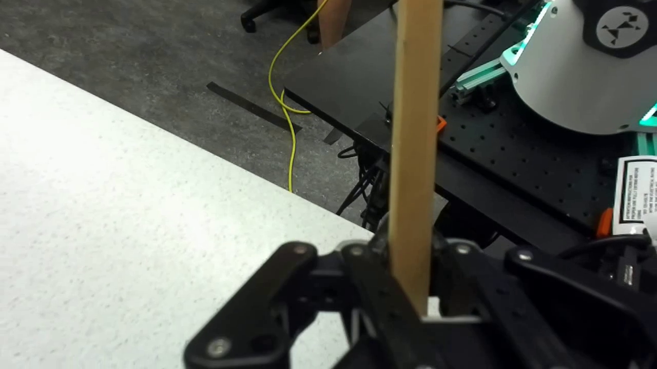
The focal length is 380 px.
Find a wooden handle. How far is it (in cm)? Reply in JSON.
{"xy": [415, 128], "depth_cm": 13.4}
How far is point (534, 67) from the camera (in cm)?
41.6
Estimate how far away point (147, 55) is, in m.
1.694
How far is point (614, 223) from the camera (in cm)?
34.4
